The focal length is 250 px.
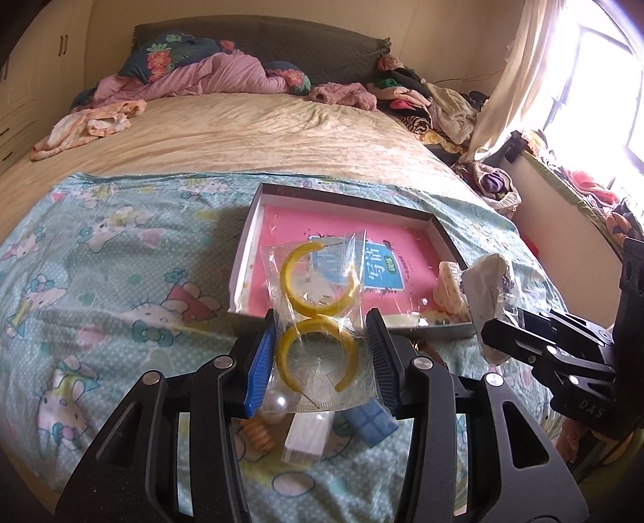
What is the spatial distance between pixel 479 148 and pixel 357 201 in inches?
62.99

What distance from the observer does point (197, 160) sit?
1.458 feet

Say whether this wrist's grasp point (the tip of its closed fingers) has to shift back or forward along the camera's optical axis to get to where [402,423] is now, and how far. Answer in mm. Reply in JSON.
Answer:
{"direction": "forward", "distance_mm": 55}

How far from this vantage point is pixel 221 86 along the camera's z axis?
1043 millimetres

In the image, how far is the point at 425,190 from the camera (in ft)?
1.918

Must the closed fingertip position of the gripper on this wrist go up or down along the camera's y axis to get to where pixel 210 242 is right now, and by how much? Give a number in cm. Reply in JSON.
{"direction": "up", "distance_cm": 5.2}

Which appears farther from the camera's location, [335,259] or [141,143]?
[141,143]

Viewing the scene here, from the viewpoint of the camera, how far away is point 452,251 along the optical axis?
350 millimetres

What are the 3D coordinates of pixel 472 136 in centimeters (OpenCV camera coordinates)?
(108.9, -87.1, 139.0)

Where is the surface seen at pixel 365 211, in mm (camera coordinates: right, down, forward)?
(71, -73, 393)

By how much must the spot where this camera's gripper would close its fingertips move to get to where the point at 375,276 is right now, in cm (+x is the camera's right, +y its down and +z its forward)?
(6.9, -1.0, 17.9)

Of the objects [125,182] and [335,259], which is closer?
[335,259]

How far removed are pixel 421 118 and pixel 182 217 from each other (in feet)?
5.398

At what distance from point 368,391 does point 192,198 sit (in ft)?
1.201

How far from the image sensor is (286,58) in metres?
1.399

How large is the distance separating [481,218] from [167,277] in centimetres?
67.3

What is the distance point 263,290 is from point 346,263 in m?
0.160

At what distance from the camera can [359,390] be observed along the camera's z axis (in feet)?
0.320

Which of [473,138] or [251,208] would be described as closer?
[251,208]

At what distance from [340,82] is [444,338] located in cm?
198.3

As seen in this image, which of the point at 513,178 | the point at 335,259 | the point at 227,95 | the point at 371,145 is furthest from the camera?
the point at 513,178

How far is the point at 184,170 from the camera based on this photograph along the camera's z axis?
407mm

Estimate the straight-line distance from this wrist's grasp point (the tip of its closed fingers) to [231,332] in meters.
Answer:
0.115

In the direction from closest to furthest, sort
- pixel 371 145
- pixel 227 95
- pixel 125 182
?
pixel 125 182, pixel 371 145, pixel 227 95

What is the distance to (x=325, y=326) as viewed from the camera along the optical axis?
101mm

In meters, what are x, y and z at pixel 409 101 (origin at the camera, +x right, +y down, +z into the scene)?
(0.592, -1.047, 1.358)

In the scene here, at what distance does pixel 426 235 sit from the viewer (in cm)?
41.5
